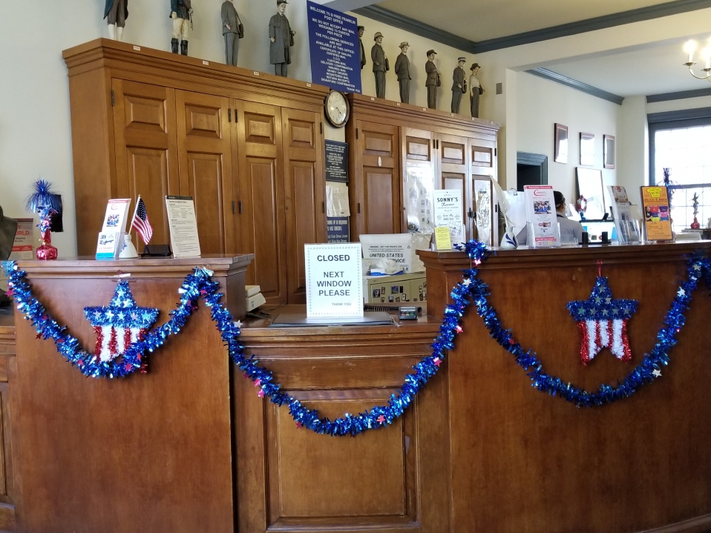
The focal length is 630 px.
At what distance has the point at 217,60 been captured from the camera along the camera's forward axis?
4.51m

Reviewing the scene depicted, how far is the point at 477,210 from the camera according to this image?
9.23ft

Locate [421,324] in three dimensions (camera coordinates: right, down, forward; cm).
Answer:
(22, 19, 211)

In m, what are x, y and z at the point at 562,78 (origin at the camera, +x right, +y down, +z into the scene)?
(2.82, -2.56, 8.62)

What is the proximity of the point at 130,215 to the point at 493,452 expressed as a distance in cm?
249

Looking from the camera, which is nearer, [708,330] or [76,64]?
[708,330]

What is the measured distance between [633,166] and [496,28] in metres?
4.92

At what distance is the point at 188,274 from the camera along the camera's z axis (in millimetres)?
2080

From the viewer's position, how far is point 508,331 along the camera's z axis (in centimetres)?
211

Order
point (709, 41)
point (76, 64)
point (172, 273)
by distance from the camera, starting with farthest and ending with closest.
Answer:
point (709, 41) → point (76, 64) → point (172, 273)

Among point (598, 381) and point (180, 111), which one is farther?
point (180, 111)

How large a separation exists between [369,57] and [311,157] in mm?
1560

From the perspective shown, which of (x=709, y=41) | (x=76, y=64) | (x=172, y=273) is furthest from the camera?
(x=709, y=41)

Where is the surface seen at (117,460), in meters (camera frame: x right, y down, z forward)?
(-0.82, 0.67, 2.18)

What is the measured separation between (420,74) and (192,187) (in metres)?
3.41

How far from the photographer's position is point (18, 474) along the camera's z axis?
2.31 meters

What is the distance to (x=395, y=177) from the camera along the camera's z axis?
5615 mm

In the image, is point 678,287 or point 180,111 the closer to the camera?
point 678,287

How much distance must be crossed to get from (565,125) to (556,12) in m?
2.82

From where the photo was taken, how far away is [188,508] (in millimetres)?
2136

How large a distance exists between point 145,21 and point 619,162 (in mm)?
8648

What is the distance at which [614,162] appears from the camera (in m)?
10.4

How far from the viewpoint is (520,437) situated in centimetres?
217
